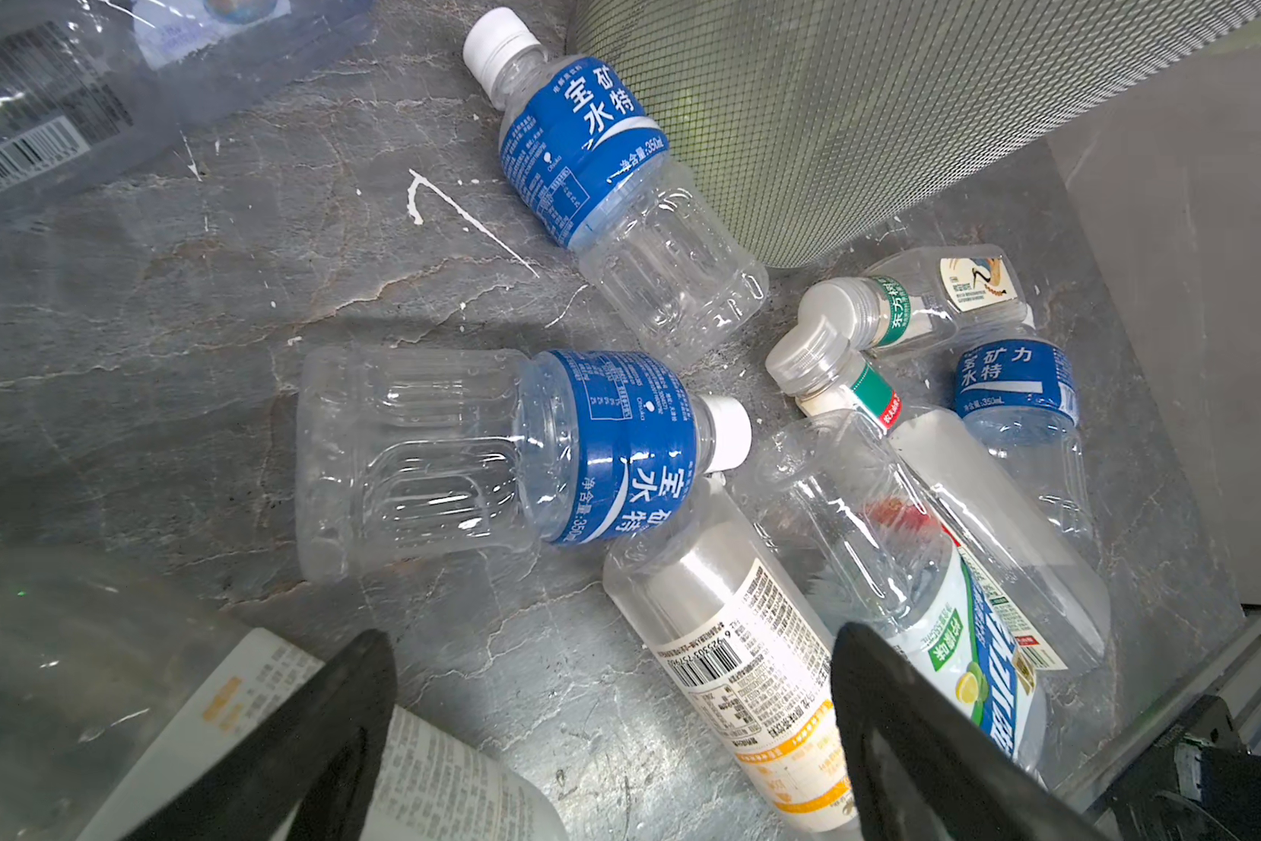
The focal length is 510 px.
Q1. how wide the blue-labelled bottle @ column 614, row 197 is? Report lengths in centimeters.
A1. Around 6 cm, I'd say.

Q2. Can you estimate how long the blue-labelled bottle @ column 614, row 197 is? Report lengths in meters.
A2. It's about 0.16 m long.

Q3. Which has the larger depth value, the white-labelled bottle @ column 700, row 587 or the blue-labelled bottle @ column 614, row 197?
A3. The blue-labelled bottle, by depth.

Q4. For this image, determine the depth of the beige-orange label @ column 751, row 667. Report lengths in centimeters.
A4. The beige-orange label @ column 751, row 667 sits about 17 cm away.

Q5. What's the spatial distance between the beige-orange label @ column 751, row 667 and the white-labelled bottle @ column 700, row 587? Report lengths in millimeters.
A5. Looks like 30 mm.

